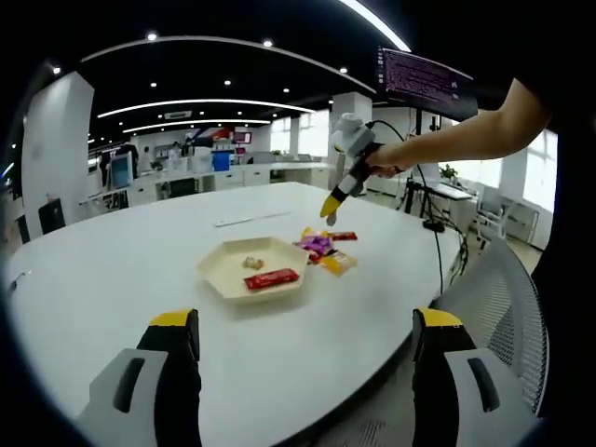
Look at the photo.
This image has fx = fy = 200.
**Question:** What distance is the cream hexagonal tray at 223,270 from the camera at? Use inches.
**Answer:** 14.2 in, roughly.

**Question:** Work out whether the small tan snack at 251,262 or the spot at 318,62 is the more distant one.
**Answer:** the spot at 318,62

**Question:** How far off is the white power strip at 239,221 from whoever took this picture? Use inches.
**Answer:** It's about 25.2 in away.

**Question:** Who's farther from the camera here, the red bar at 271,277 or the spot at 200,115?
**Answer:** The spot at 200,115.

